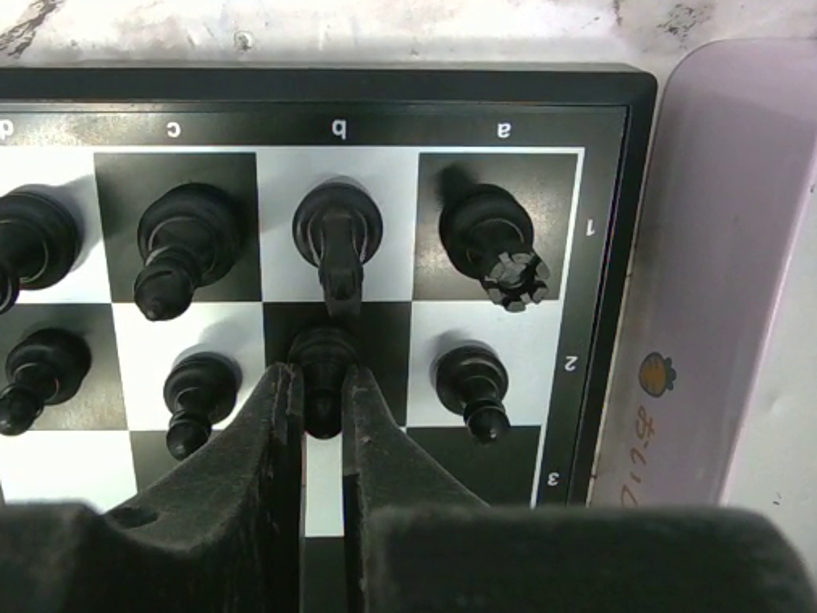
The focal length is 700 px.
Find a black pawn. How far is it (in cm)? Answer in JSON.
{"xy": [49, 360], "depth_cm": 14.5}
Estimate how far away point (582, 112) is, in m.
0.135
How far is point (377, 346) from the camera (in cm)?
15.3
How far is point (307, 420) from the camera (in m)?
0.140
